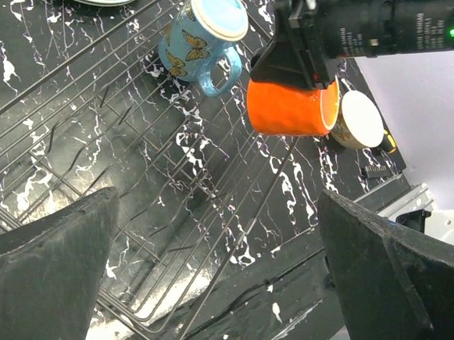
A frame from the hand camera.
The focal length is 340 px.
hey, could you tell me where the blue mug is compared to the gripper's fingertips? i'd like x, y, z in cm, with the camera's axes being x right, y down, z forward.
-1.4, -17.1, 25.2
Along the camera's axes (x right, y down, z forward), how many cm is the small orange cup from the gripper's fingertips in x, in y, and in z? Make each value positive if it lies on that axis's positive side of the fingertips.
7.8, -6.7, 22.8
